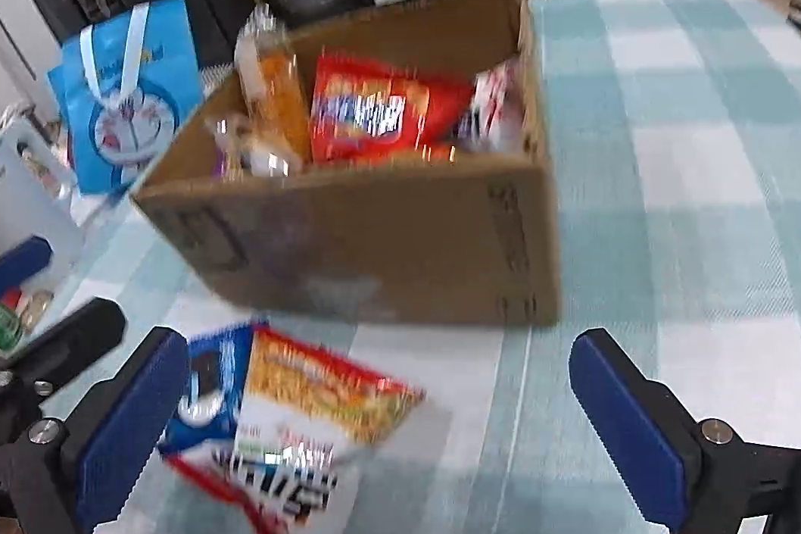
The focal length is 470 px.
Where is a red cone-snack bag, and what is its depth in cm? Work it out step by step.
Position in the image: (372, 108)
Edge pixels: (313, 106), (458, 120)
Span in the image = sqrt((458 - 313)^2 + (120 - 106)^2) = 146 px
Real span: about 7.3 cm
Depth = focal length * real span / span in the image = 470 * 7.3 / 146 = 23.5 cm
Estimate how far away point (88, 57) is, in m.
0.56
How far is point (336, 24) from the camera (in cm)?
29.4
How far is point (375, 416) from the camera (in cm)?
17.2
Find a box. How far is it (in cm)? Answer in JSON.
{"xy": [456, 242], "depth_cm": 17.8}
